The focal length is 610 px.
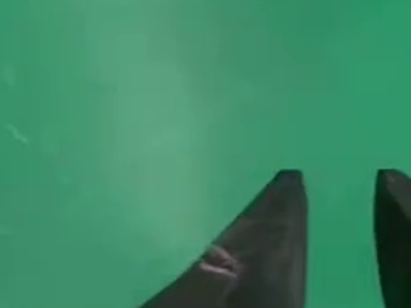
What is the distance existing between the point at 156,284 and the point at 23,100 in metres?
0.078

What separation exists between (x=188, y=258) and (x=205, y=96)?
56mm

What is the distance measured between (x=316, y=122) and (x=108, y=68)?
0.250 feet

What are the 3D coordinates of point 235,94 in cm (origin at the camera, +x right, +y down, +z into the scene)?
(1.1, -2.1, 21.8)

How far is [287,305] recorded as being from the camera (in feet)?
0.228

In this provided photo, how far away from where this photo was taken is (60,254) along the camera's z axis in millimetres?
216

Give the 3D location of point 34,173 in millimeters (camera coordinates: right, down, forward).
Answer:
(-57, 6, 219)

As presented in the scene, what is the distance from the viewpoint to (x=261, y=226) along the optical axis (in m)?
0.082

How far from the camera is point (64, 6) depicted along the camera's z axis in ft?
0.742

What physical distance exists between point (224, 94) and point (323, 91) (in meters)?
0.036

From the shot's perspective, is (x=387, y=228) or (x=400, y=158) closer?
(x=387, y=228)

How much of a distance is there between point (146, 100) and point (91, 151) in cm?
2.6

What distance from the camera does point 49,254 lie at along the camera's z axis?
216 mm

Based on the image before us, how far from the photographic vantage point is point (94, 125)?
220 mm

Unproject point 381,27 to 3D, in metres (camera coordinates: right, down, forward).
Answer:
(0.065, -0.047, 0.217)

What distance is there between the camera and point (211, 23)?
0.222 m

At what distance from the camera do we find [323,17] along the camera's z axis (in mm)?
219

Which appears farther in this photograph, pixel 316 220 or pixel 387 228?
pixel 316 220

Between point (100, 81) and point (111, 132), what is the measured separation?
19mm

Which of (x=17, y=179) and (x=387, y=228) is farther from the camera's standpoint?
(x=17, y=179)

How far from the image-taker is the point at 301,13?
0.220 meters
